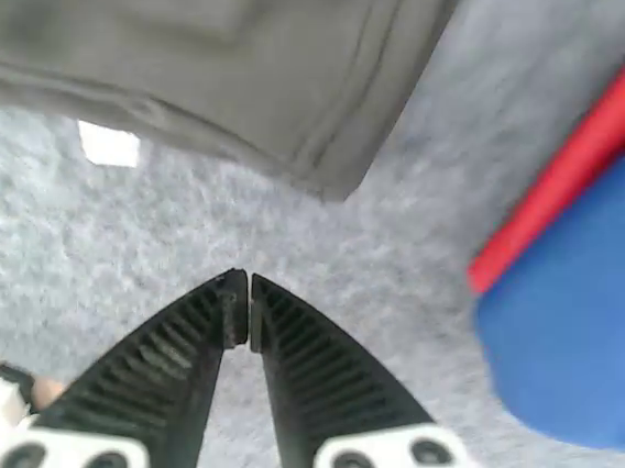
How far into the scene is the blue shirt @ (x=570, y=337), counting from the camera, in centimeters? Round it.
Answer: The blue shirt @ (x=570, y=337) sits about 13 centimeters away.
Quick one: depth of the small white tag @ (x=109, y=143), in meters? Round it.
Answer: Roughly 0.17 meters from the viewpoint.
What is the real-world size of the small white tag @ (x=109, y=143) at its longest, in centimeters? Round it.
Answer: It's 2 centimeters long.
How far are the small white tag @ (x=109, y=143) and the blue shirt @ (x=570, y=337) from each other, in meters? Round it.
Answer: Close to 0.15 meters.
